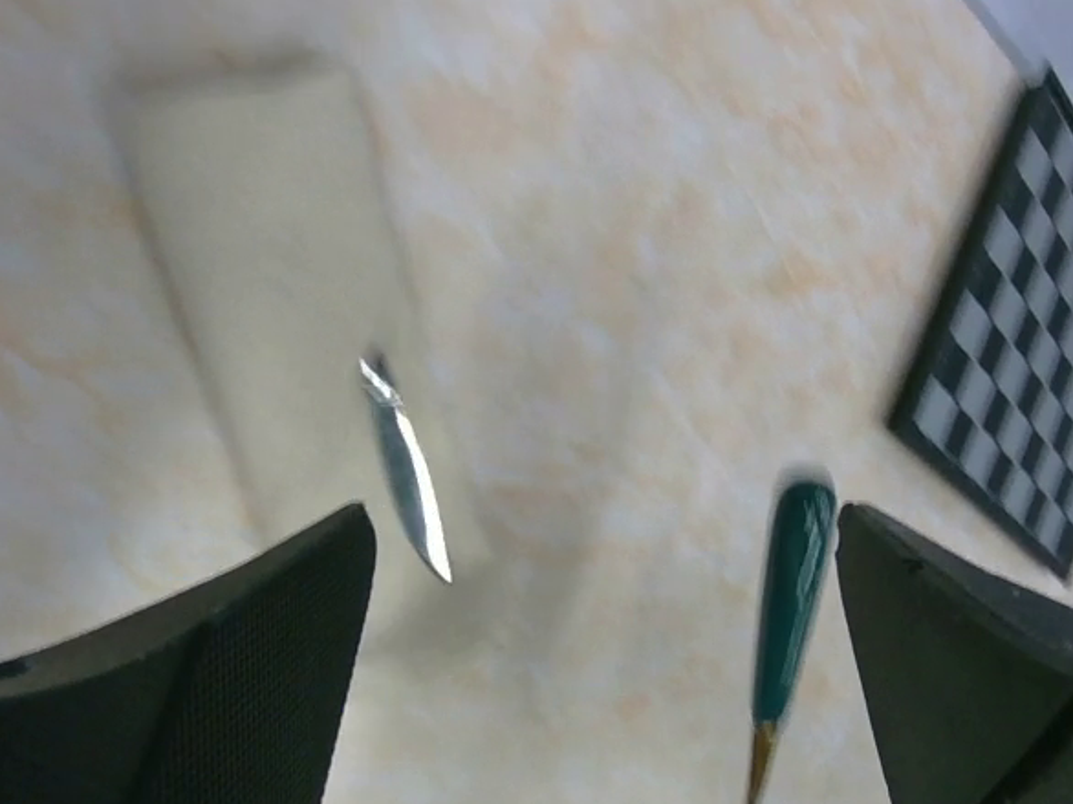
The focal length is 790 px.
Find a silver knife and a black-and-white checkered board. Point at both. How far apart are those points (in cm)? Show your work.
Silver knife: at (407, 475), depth ≈ 36.0 cm
Black-and-white checkered board: at (1035, 328), depth ≈ 63.0 cm
Gap across the image ≈ 44.5 cm
Depth gap = 63.0 - 36.0 = 27.0 cm
Straight-line distance = √(gap across the image² + depth gap²) = √(44.5² + 27.0²) = 52.1 cm
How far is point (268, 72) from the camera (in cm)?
31.0
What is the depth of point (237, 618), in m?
0.093
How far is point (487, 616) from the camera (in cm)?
39.7
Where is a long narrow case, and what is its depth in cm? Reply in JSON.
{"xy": [266, 282], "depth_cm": 31.6}
